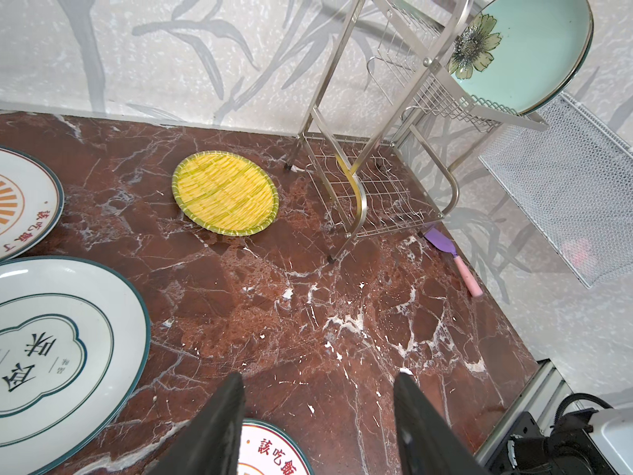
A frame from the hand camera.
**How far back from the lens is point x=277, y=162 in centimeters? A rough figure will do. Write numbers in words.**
Sixty centimetres

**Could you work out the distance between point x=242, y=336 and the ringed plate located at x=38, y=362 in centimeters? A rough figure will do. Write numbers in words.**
Twenty centimetres

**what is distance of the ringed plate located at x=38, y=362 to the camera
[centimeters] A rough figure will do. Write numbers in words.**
Twenty-eight centimetres

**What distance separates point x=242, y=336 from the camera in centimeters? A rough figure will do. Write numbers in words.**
Thirty-eight centimetres

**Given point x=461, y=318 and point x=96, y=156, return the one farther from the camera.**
Point x=461, y=318

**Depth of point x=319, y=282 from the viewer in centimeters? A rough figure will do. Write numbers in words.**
Forty-eight centimetres

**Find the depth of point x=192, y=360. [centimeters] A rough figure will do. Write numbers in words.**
Thirty-four centimetres

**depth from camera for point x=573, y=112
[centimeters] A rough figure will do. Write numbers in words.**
Fifty-six centimetres

